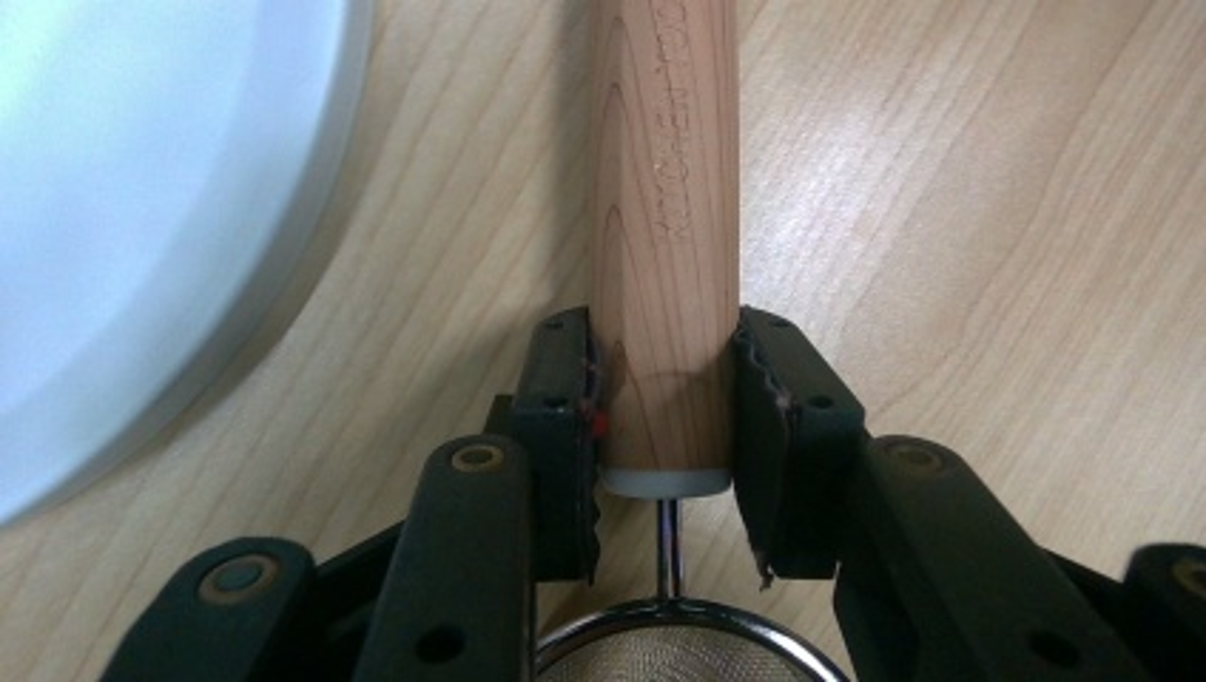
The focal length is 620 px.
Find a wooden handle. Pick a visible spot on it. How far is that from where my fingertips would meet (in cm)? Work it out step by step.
Where the fingertips would meet: at (659, 376), depth ≈ 11.2 cm
Wooden handle: at (664, 305), depth ≈ 7.7 cm
Forward = object depth - fingertip depth = 7.7 - 11.2 = -3.5 cm
Right of the fingertips ≈ -0.3 cm
Down from the fingertips ≈ -1.1 cm
Total distance = √(forward² + right² + down²) = √((-3.5)² + (-0.3)² + (-1.1)²) = 3.7 cm
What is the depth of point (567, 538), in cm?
7.2
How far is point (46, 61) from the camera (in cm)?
8.7
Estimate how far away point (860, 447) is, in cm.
6.8
